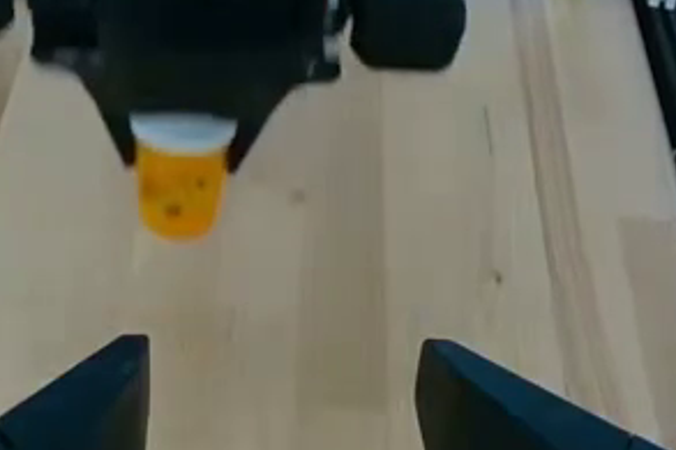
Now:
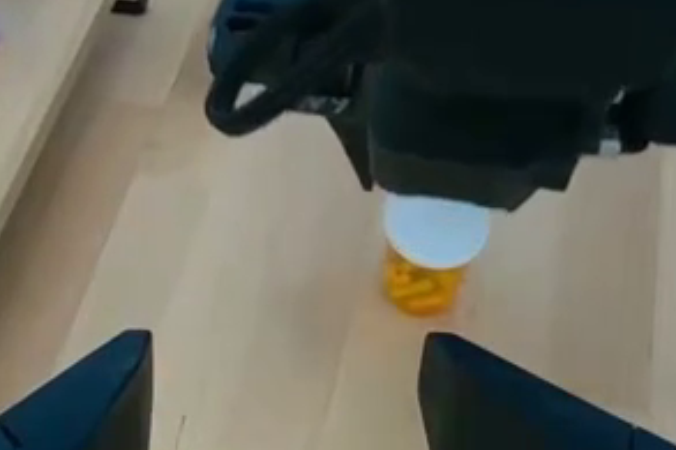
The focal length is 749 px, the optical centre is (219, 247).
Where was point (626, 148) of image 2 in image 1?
moved
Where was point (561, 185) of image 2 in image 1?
moved
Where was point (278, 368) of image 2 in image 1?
hidden
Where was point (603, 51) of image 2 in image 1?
moved
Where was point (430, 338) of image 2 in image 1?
on the gripper
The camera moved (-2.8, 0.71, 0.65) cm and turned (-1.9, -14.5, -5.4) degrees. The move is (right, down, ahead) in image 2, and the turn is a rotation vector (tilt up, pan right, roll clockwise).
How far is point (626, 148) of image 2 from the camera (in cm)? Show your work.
In image 1: it moved, so can't triangulate
Depth ≈ 24.4 cm
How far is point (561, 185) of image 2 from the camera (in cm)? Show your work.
In image 1: it moved, so can't triangulate
Depth ≈ 20.6 cm
